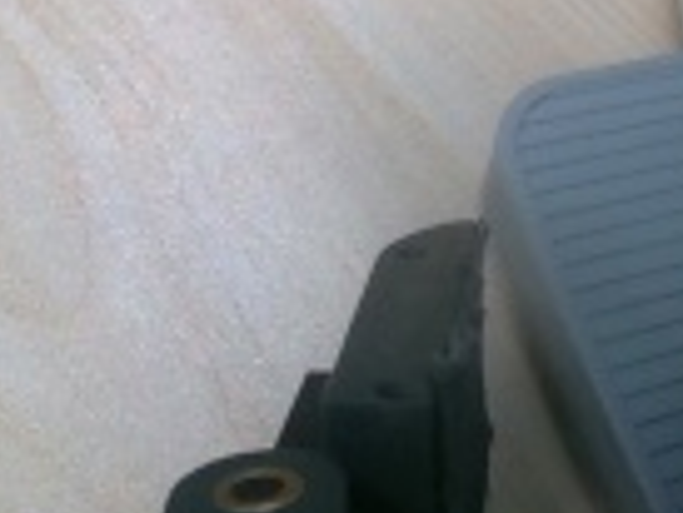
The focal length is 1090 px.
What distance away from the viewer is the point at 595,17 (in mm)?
150

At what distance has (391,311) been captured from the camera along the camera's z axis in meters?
0.081

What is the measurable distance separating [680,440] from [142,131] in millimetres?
74

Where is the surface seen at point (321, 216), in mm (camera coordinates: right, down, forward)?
(-2, -5, 129)

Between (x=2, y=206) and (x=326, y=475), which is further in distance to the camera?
(x=2, y=206)

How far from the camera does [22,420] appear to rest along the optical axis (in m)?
0.114

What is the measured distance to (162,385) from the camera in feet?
0.384

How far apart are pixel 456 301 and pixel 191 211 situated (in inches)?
2.12

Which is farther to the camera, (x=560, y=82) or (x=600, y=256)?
(x=560, y=82)

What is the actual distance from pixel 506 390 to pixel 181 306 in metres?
0.036

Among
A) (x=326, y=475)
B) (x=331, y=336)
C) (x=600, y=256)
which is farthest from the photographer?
(x=331, y=336)

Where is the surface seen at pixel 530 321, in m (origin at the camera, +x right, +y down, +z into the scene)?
(0.021, 0.007, 0.119)

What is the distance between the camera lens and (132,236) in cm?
12.5

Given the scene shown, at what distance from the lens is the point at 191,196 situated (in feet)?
0.423

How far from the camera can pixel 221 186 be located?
130 millimetres

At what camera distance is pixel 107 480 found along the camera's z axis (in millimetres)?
112
